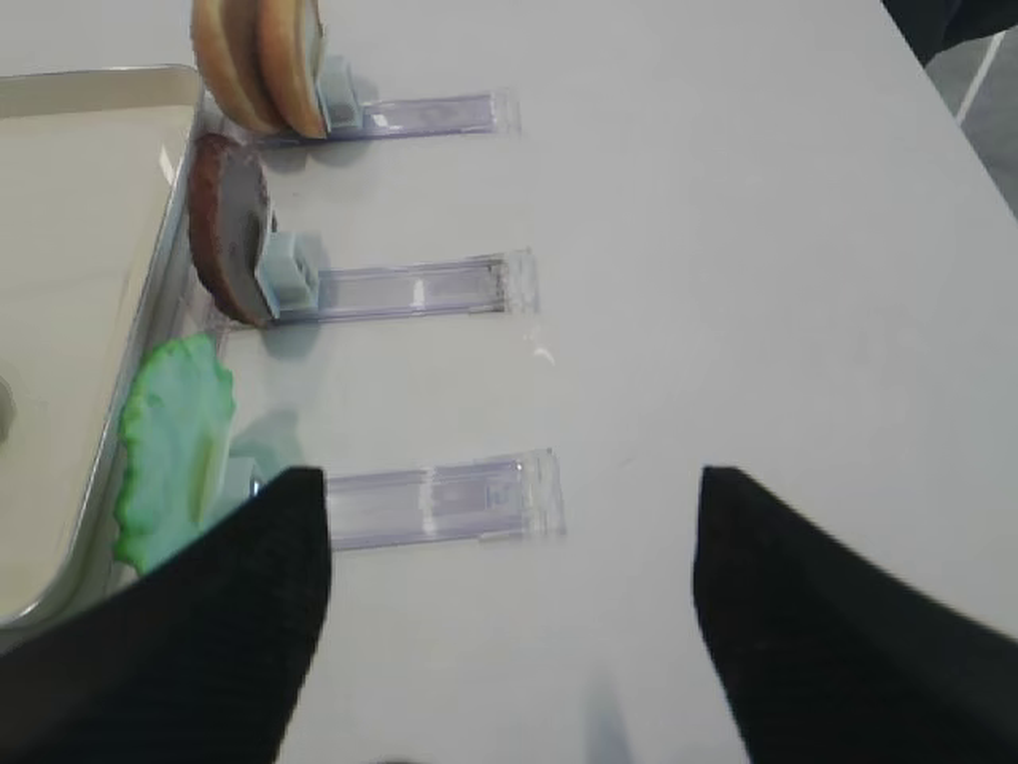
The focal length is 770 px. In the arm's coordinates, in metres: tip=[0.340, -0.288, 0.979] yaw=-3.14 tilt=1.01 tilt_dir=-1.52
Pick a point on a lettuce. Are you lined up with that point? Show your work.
Lettuce: at (167, 454)
Going straight down, the gripper lands at: (545, 753)
Error right in the picture ~ -0.128 m
Error up in the picture ~ 0.081 m
Picture right, in the arm's axes = (cos(yaw), sin(yaw)) = (cos(-3.14), sin(-3.14)) = (-1.000, -0.002)
Picture up, in the arm's axes = (-sin(yaw), cos(yaw)) = (0.002, -1.000)
Move = error right * picture right + error up * picture up = -0.128 * (-1.000, -0.002) + 0.081 * (0.002, -1.000) = (0.128, -0.081) m
New position = tip + move = (0.340, -0.288) + (0.128, -0.081) = (0.468, -0.369) m
Distance to move = sqrt(0.128**2 + (-0.081)**2) = 0.151 m
Lined up (within 0.02 m)? 0.151 >= 0.02, so no
